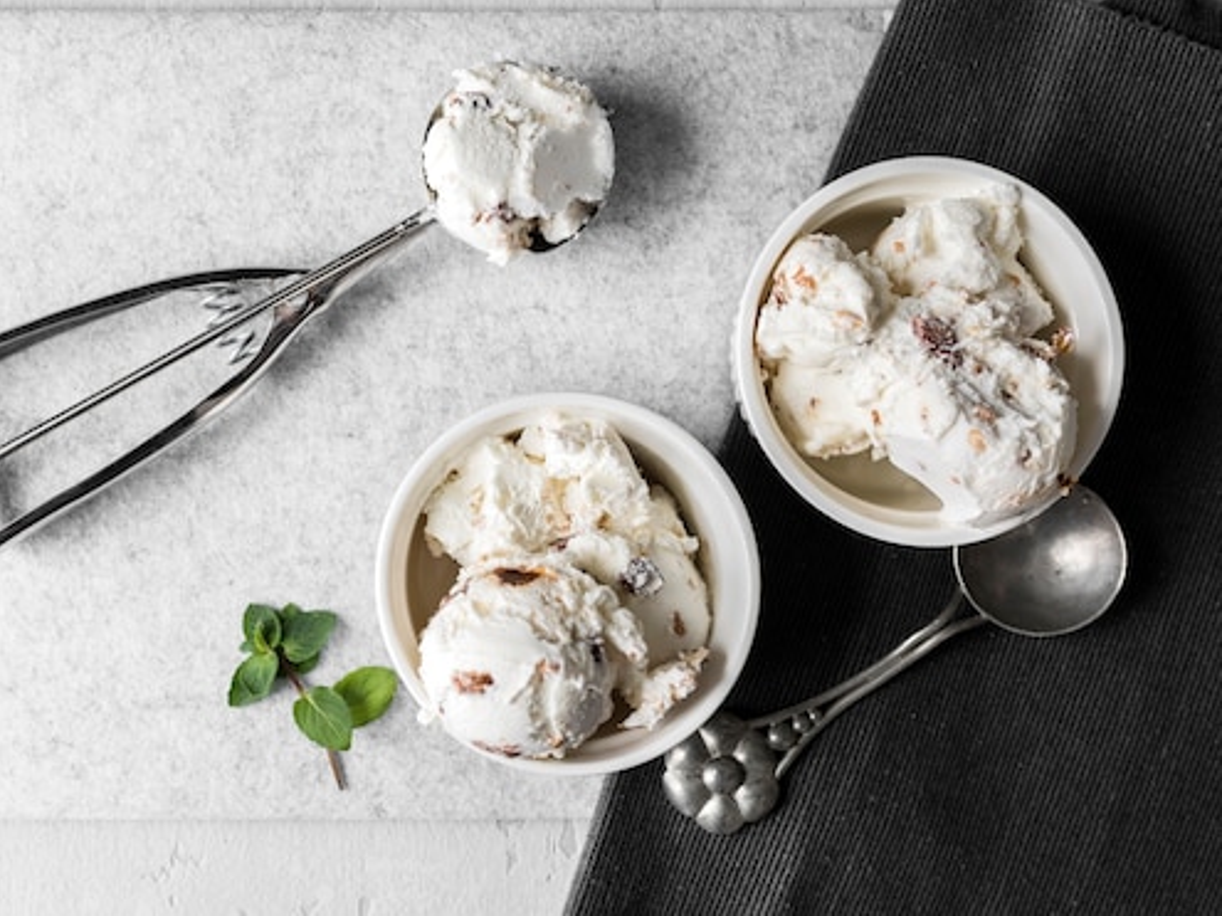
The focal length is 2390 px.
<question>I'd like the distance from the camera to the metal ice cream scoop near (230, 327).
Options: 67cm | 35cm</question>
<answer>67cm</answer>
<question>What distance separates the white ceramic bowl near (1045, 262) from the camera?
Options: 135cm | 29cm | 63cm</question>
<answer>63cm</answer>
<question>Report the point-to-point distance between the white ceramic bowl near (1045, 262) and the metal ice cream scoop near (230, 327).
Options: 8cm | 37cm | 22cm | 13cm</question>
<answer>22cm</answer>
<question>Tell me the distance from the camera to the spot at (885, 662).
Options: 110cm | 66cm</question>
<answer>66cm</answer>
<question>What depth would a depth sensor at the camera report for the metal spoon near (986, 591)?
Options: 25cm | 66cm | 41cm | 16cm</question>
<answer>66cm</answer>
